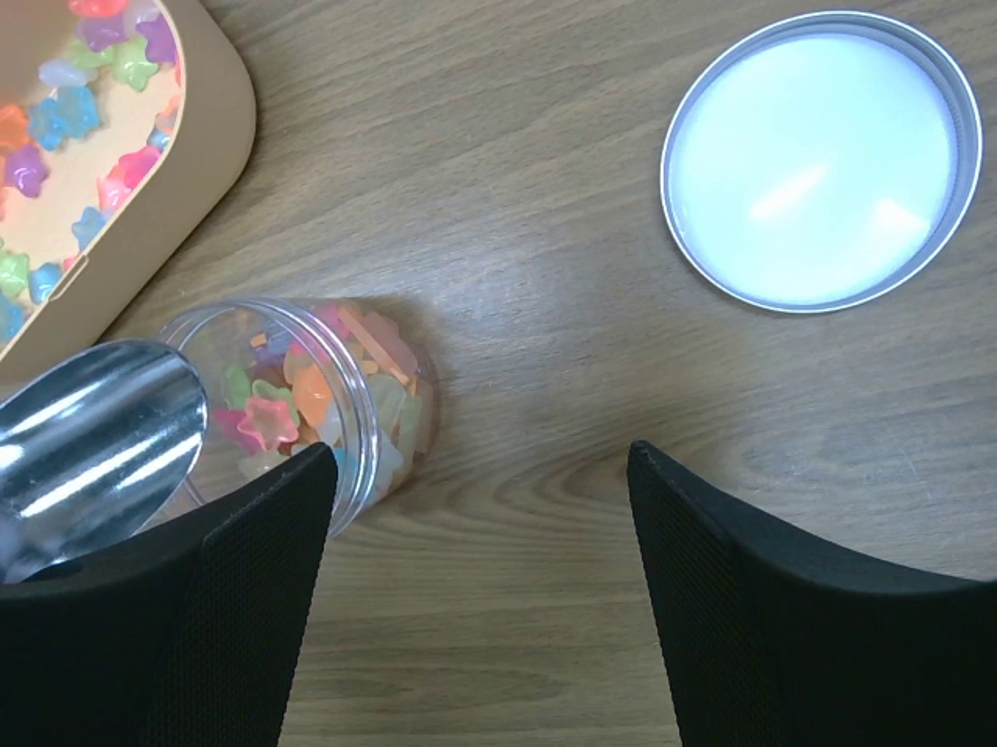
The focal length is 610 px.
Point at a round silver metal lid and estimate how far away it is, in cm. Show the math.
Location: (821, 159)
Endpoints: (757, 32), (887, 290)
Apparent size = √((887 − 757)² + (290 − 32)²) = 289 px
Physical size ≈ 8.6 cm
Depth = focal length × physical size / apparent size = 610 × 8.6 / 289 = 18.2 cm
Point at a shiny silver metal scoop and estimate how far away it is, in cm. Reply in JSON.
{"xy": [102, 436], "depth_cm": 15.3}
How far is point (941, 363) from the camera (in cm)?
18.2
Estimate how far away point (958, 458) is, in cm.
18.3
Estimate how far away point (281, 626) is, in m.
0.114
